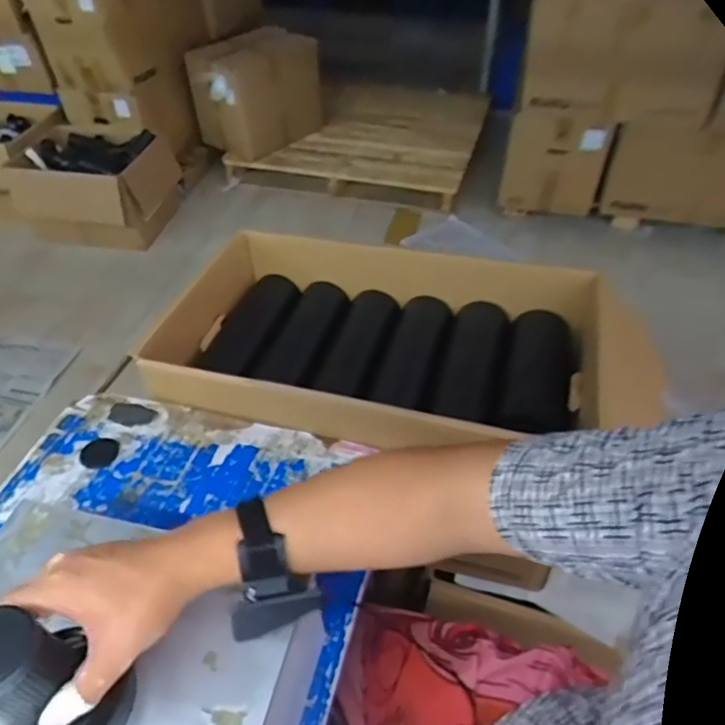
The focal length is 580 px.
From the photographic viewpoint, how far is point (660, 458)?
1.150 feet

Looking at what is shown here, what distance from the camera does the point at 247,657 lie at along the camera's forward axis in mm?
454

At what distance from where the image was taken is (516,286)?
39.34 inches

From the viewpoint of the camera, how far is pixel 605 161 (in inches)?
90.94

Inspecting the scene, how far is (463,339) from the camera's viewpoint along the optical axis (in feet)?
3.65

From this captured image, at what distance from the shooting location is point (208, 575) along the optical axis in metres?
0.43

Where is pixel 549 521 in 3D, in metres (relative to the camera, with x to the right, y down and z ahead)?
(0.128, 0.108, 0.395)

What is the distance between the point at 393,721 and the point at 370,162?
2529 millimetres

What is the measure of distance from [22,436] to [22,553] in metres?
1.47

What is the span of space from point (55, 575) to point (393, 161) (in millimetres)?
2661

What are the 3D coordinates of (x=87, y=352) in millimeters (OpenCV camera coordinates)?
(-955, -36, 2012)

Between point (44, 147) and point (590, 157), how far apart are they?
2231mm

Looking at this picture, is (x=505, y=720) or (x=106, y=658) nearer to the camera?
(x=106, y=658)

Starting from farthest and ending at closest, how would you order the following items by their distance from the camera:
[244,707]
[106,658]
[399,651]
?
[399,651] → [244,707] → [106,658]

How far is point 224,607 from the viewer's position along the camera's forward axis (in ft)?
1.57

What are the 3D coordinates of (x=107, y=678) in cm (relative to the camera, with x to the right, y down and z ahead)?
(-17.1, 21.2, 38.9)

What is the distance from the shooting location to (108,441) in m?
0.82

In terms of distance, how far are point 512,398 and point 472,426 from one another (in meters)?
0.45

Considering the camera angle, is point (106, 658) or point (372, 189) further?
point (372, 189)

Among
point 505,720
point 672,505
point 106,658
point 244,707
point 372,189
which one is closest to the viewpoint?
point 672,505

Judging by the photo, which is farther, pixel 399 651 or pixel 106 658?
pixel 399 651

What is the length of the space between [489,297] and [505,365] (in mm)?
152

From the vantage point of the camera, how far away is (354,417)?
2.516 feet
